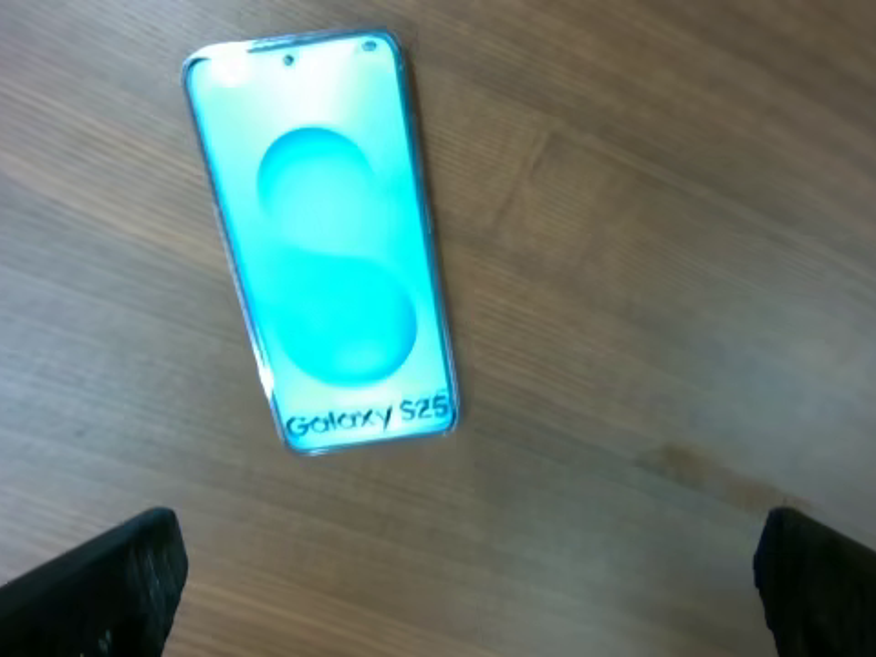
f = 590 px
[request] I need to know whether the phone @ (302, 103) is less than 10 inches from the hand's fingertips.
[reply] yes
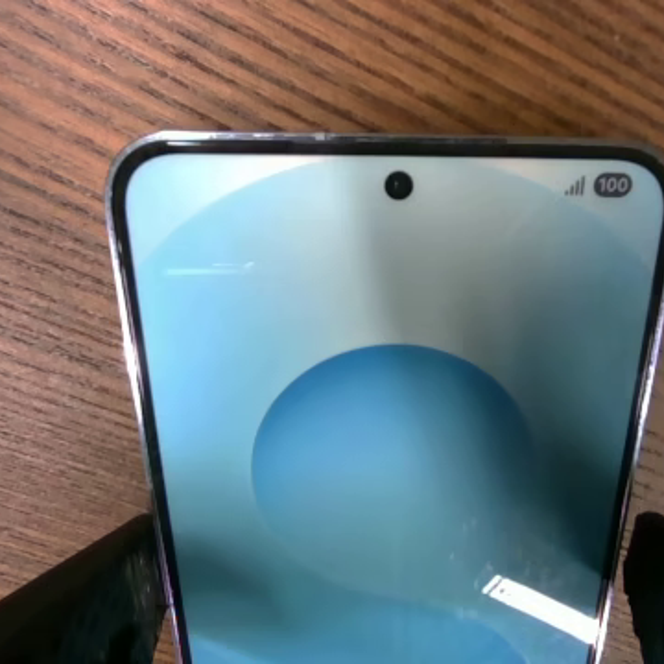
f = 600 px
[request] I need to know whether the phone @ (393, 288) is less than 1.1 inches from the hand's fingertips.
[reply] no
